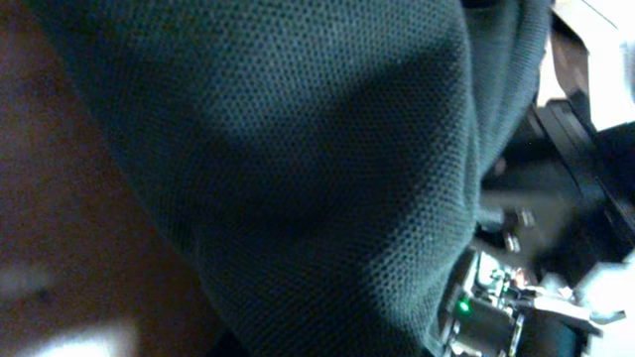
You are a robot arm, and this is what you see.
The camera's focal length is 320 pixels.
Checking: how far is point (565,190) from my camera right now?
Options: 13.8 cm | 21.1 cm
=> 13.8 cm
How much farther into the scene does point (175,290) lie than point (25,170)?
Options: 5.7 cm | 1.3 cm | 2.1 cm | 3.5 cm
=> 3.5 cm
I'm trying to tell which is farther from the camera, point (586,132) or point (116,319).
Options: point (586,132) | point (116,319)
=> point (586,132)
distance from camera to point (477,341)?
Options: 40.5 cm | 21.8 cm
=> 40.5 cm
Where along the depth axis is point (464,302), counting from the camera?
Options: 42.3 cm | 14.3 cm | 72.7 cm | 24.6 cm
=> 42.3 cm
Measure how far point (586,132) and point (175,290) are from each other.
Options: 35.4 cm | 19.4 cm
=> 19.4 cm
